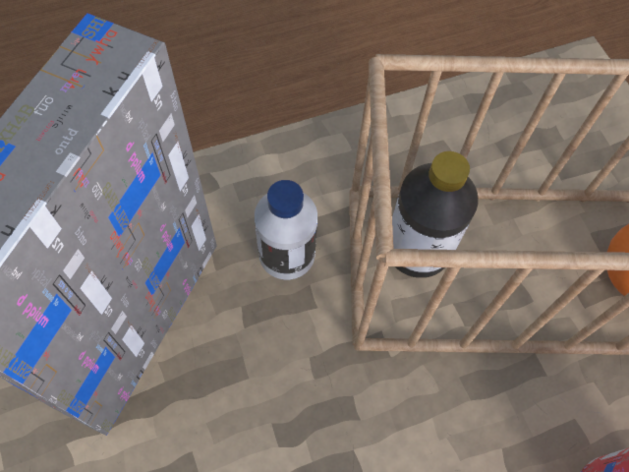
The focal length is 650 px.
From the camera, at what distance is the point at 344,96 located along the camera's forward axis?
152.1 cm

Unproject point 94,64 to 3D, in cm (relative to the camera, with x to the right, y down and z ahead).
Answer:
(-12.7, -9.9, 37.3)

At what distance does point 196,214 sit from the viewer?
547 mm

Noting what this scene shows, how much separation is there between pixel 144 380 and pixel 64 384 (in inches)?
5.70

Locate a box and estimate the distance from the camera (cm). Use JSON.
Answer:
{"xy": [66, 229], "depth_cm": 36.1}

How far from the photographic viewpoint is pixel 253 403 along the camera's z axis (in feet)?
1.876

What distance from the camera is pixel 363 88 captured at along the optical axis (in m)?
1.534

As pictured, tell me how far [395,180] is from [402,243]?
0.112 m

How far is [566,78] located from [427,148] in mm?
195

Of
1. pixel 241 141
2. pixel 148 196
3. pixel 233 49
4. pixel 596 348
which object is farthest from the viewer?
pixel 233 49

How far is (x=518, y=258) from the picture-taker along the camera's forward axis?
412 millimetres

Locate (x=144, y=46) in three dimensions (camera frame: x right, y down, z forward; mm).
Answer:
(-100, -112, 380)

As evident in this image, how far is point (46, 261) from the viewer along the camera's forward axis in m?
0.355

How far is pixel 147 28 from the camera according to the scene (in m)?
1.599

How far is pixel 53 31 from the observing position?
158.6 centimetres

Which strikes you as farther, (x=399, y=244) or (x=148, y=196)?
(x=399, y=244)

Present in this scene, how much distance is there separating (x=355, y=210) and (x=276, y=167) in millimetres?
100

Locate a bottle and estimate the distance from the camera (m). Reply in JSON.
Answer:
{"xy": [434, 208], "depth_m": 0.527}
